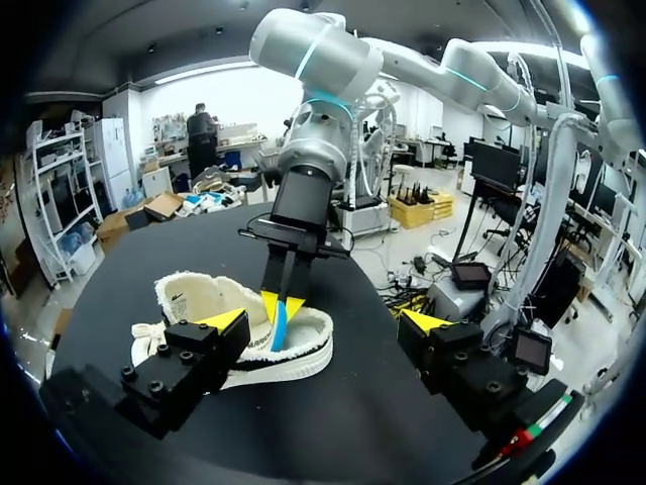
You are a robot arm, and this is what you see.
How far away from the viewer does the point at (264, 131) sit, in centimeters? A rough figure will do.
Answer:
Looks like 402 centimeters.
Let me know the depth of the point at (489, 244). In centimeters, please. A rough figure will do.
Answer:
Its depth is about 188 centimeters.
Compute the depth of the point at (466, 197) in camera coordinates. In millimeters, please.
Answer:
Approximately 3242 millimeters.
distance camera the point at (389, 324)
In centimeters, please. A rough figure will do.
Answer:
Around 27 centimeters.
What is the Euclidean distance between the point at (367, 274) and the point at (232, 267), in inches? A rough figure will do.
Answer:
Around 50 inches, point to point.
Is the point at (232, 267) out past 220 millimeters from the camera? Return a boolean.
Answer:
True
